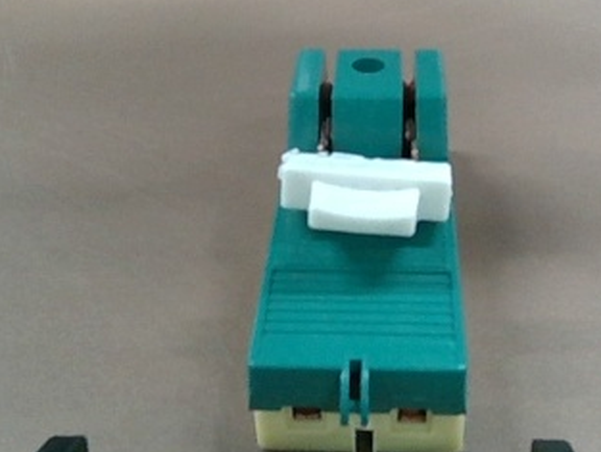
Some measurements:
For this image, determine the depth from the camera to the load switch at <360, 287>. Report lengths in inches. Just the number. 6.4
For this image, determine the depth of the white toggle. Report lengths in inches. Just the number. 6.5
